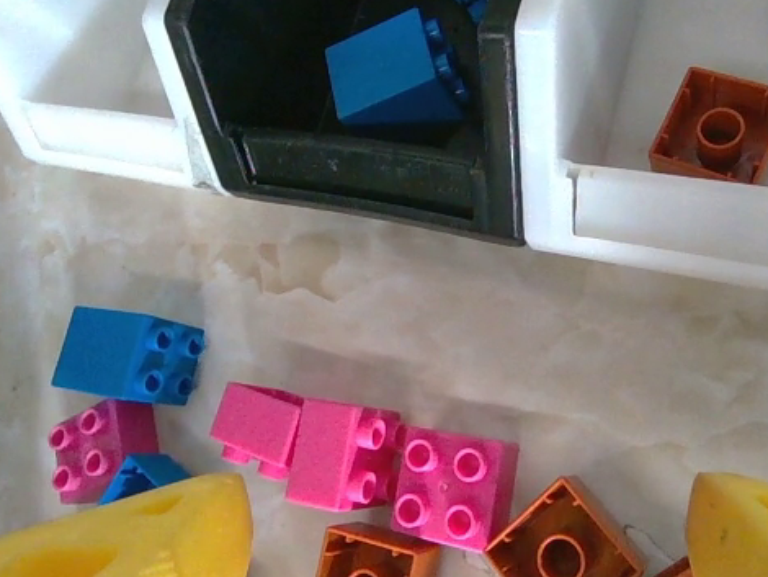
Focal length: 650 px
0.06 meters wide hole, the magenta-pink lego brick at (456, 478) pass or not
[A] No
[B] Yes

[B]

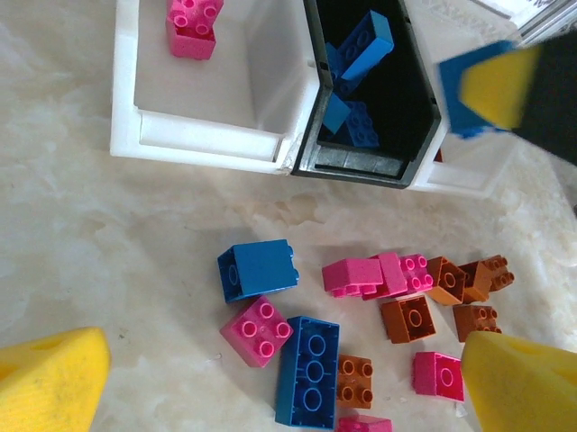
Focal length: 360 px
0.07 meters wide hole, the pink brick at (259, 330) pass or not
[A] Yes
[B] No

[A]

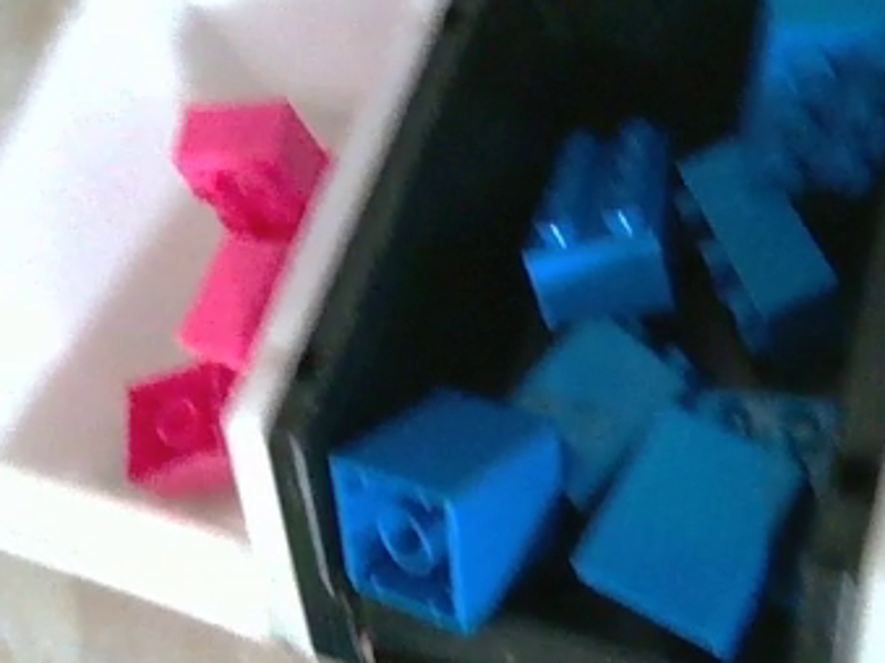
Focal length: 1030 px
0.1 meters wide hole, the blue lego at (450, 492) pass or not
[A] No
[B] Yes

[B]

